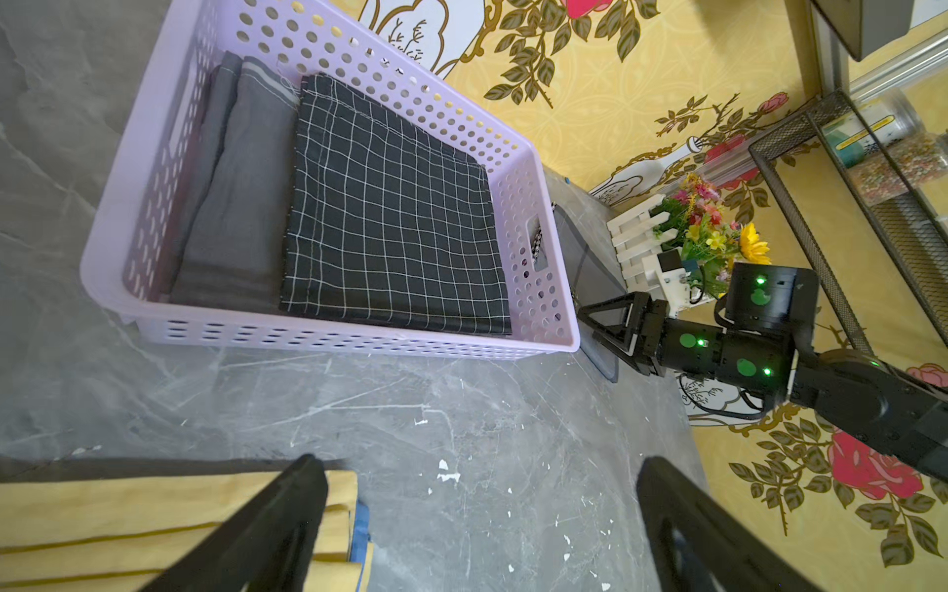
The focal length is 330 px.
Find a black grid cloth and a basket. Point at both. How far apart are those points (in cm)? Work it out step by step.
Black grid cloth: pixel (393, 255), depth ≈ 28.4 cm
Basket: pixel (301, 35), depth ≈ 27.9 cm
Difference in the image plane ≈ 19.0 cm
Depth difference = 28.4 - 27.9 = 0.5 cm
Straight-line distance = √(difference in the image plane² + depth difference²) = √(19.0² + 0.5²) = 19.0 cm
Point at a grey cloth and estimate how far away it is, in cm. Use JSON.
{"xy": [222, 97], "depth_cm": 24.3}
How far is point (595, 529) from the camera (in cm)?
38.0
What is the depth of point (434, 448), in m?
0.283
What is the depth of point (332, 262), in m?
0.249
